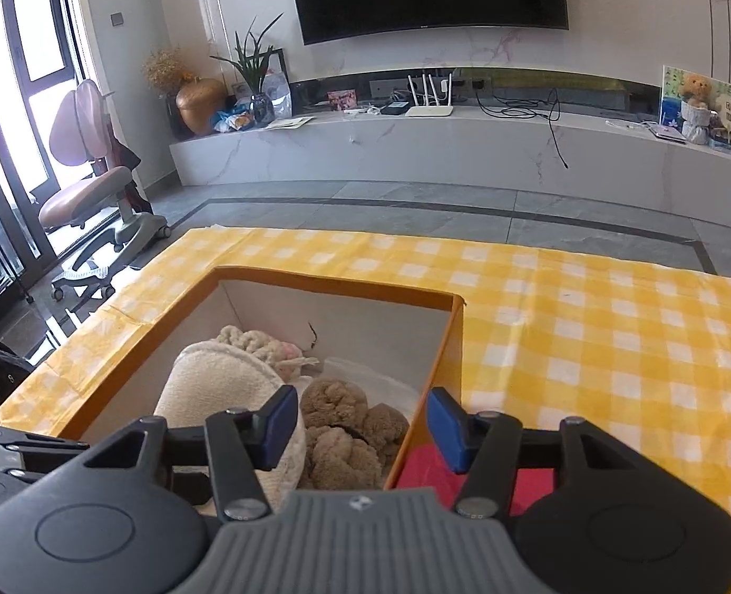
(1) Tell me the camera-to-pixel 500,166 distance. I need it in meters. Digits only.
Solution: 1.4
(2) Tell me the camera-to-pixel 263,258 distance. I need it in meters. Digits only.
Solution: 0.5
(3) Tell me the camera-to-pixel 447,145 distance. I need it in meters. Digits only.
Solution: 1.5
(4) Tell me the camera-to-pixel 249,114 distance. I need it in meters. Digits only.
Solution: 1.9
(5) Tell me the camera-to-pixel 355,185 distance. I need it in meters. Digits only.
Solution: 1.7
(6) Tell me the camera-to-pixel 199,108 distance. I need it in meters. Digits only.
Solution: 1.9
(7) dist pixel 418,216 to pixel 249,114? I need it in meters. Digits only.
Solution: 1.2
